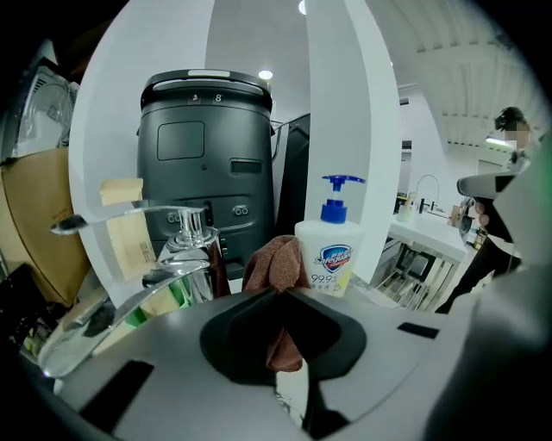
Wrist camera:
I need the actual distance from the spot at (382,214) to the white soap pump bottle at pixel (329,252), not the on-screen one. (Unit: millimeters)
310 mm
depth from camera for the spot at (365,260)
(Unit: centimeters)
34.9 cm
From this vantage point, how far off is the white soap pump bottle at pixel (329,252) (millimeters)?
129 mm
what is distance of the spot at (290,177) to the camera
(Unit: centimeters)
70.6 cm
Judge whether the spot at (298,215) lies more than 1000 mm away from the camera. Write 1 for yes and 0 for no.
0
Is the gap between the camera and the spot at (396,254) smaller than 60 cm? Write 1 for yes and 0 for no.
0
